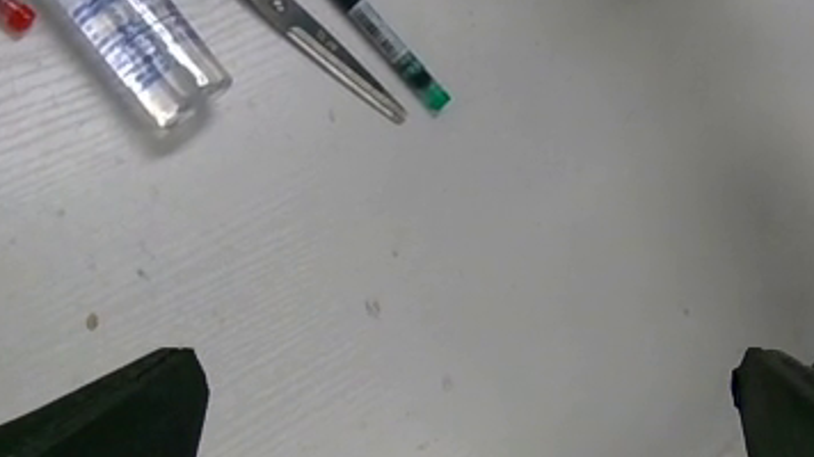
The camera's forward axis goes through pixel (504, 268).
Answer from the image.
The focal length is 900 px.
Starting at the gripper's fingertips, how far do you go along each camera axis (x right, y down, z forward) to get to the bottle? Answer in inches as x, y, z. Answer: (-4.7, -3.6, 6.6)
